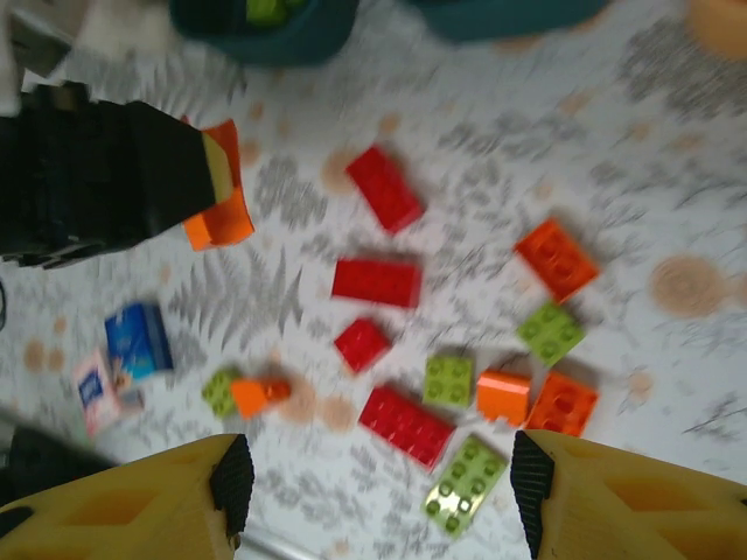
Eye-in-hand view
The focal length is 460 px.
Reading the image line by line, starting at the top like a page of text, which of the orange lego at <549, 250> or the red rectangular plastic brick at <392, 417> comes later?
the red rectangular plastic brick
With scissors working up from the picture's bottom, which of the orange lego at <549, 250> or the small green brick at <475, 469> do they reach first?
the small green brick
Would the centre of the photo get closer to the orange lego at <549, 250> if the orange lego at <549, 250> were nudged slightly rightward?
no
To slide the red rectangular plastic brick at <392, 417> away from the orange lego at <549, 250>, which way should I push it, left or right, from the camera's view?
left
